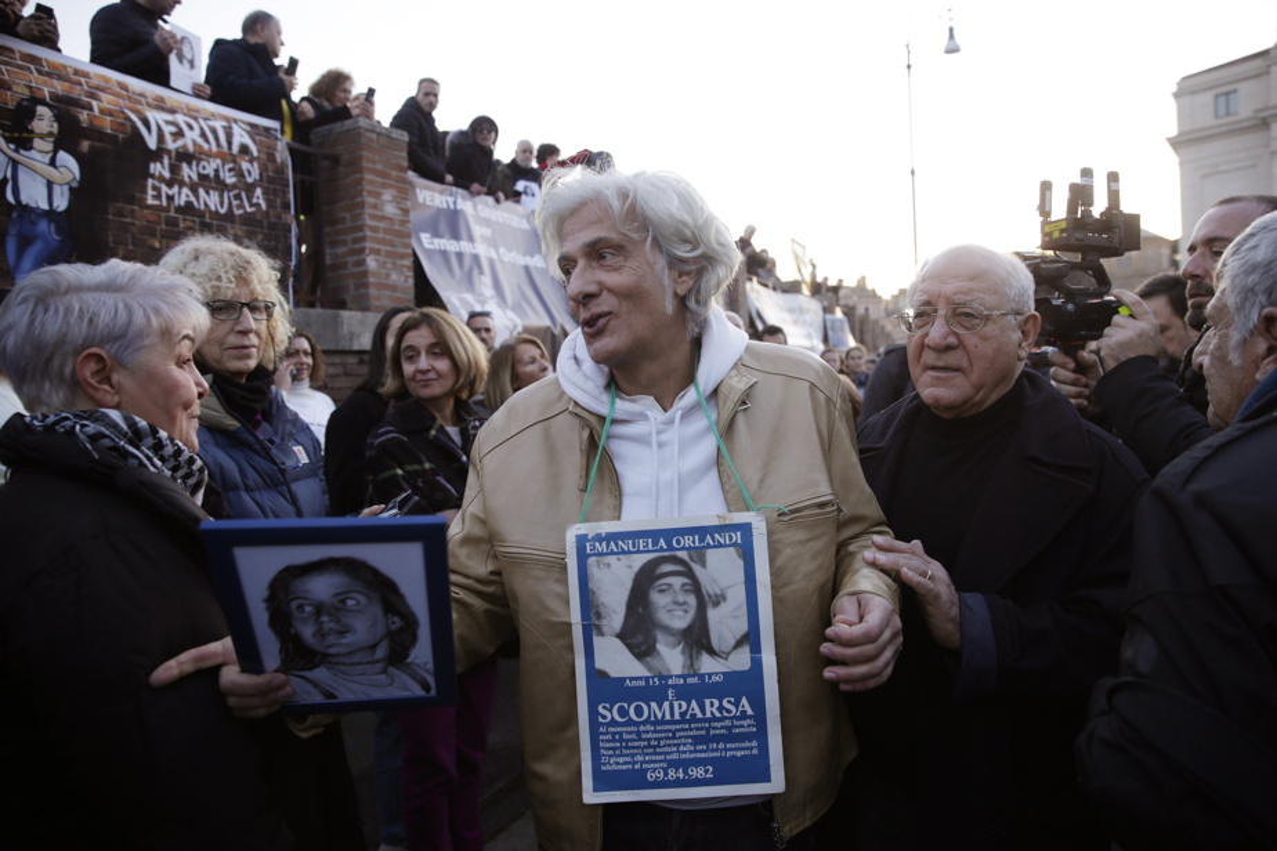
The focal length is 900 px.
> Depth estimate for the television camera, please.
1.90 metres, roughly.
> Confirm or deny: the framed photograph is wider than 0.22 metres. True or false?
True
> Edge to edge, how wide is the television camera?
Looks like 0.24 metres.
> What distance is there between the television camera at [1078, 263] and the green lanyard at [712, 428]?
The distance is about 1.08 metres.
